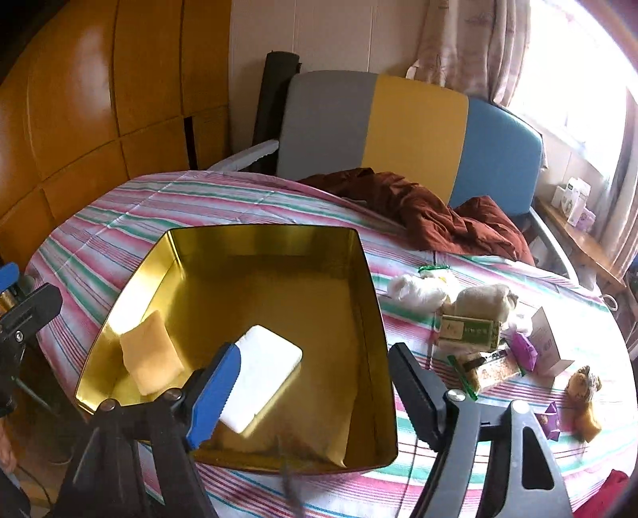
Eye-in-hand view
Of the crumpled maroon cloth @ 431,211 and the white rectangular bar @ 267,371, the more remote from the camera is the crumpled maroon cloth.
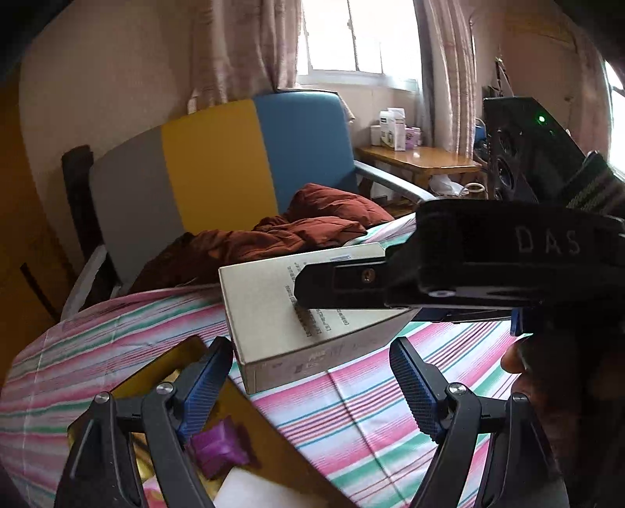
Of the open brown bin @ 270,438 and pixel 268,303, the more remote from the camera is the open brown bin @ 270,438.
